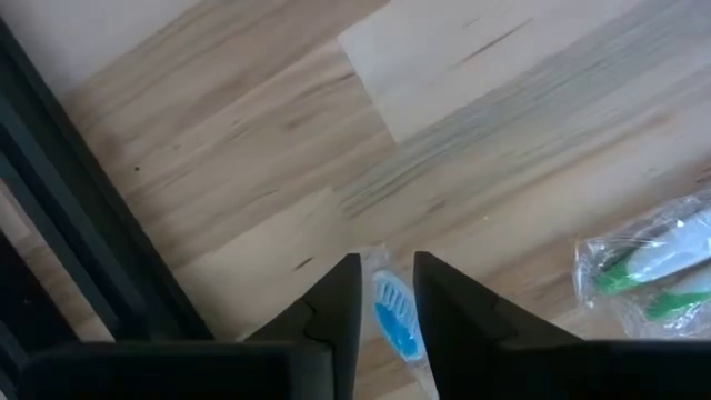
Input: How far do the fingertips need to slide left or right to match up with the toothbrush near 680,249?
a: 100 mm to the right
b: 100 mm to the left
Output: a
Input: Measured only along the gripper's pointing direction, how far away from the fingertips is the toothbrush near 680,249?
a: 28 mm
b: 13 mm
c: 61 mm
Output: b
